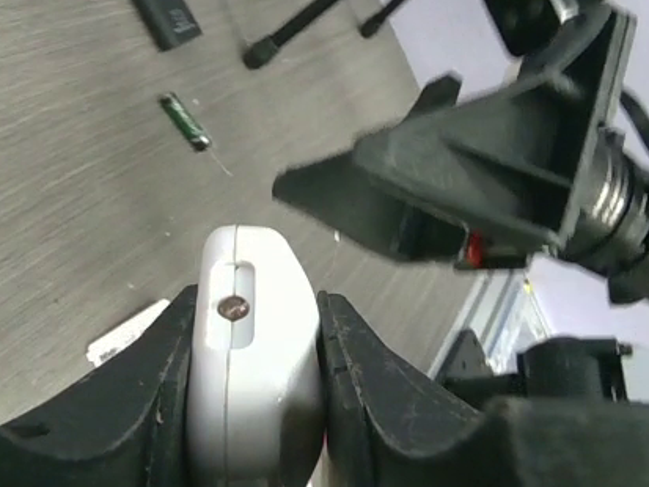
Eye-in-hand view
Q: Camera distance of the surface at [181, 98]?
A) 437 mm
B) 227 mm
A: A
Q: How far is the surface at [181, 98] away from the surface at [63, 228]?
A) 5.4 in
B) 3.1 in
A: A
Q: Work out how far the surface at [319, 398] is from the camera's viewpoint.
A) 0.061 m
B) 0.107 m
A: B
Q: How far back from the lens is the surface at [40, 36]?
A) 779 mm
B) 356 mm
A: B
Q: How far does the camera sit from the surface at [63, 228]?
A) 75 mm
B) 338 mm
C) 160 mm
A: B
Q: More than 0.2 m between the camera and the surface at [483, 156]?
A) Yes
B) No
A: A
